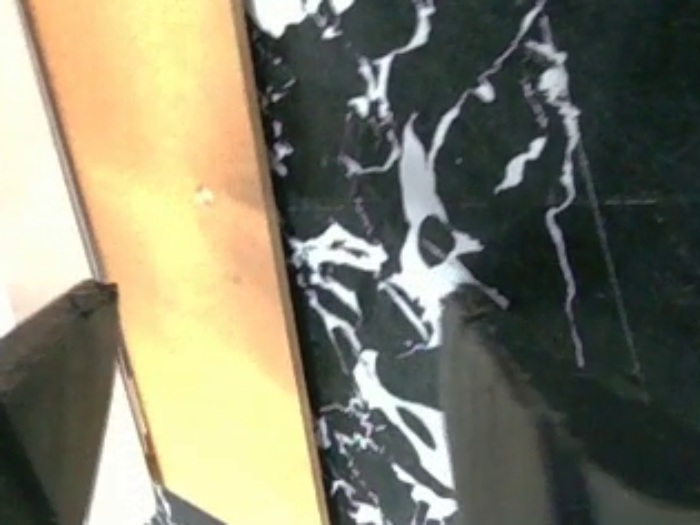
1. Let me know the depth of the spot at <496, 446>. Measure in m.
approx. 0.106 meters
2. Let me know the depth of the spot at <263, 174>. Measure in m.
approx. 0.162 meters
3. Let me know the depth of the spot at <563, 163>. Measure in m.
approx. 0.128 meters
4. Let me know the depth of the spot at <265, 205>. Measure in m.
approx. 0.164 meters
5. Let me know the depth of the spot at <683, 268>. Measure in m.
approx. 0.126 meters
